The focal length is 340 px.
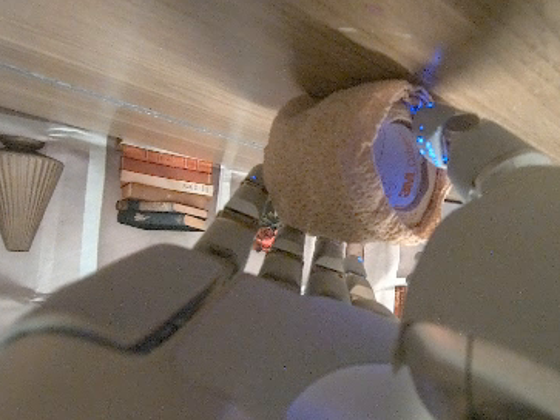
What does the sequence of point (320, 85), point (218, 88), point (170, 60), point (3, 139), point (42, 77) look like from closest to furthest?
point (320, 85)
point (170, 60)
point (218, 88)
point (42, 77)
point (3, 139)

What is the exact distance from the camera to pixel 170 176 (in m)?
0.582

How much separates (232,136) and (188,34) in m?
0.185

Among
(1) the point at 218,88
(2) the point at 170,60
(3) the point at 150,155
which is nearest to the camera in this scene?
(2) the point at 170,60

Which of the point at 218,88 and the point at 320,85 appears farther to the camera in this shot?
the point at 218,88

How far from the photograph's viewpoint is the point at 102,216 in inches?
21.55

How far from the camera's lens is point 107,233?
552mm

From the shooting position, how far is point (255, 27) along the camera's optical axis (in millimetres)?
123

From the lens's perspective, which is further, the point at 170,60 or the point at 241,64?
the point at 170,60

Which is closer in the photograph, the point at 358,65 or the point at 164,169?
the point at 358,65

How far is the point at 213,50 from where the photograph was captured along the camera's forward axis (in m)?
0.154

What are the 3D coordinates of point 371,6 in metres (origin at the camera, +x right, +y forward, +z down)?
(0.025, 0.092, -0.051)

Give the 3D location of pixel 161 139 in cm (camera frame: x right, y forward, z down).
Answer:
(-13.3, 46.1, -7.7)

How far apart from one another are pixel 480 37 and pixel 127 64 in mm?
178

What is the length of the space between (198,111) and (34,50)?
85mm

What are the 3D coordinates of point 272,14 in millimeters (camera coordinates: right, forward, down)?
(-1, 112, -56)

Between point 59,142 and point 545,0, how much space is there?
1.850 ft

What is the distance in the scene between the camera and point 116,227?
0.555 meters

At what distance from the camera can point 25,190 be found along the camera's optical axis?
1.709 feet

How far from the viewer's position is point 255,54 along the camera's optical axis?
14.6 centimetres

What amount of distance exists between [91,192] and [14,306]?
0.519 ft

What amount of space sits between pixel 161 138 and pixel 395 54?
1.241 ft

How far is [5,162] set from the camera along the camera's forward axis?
50.6 centimetres
